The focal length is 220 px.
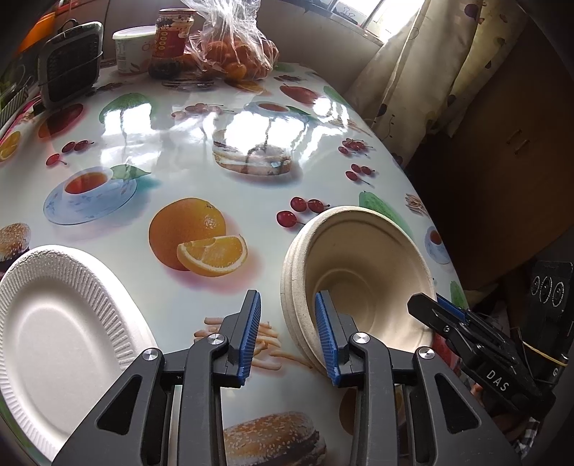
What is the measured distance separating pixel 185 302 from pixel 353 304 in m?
0.13

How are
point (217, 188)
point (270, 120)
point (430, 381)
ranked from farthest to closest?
point (270, 120) > point (217, 188) > point (430, 381)

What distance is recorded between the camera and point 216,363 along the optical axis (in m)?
0.07

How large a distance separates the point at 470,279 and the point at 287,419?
99.9 cm

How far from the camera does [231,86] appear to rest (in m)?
0.30

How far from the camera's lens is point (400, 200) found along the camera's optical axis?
305 millimetres

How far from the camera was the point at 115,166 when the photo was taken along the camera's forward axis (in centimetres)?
16.0

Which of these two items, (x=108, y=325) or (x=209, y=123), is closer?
(x=108, y=325)

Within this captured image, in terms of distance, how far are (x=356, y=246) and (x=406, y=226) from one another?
0.530 ft

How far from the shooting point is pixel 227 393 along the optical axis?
4.72 inches

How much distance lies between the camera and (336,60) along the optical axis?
1.738 ft

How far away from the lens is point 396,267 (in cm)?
16.8

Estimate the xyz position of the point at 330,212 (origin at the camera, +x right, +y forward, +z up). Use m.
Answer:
(0.030, 0.143, 0.019)

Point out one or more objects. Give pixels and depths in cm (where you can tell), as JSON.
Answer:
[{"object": "tabletop", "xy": [201, 151], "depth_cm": 20.9}, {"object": "white tub", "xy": [133, 48]}, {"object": "dark boxy appliance", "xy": [70, 65]}, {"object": "red-labelled jar", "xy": [171, 43]}, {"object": "nested beige bowls", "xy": [359, 276], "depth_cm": 17.9}]

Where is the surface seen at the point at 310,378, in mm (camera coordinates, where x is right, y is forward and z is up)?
(19, 145, -106)

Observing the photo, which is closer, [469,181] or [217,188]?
[217,188]

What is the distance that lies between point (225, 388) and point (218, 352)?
0.08 m

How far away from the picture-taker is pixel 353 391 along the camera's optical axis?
148 mm
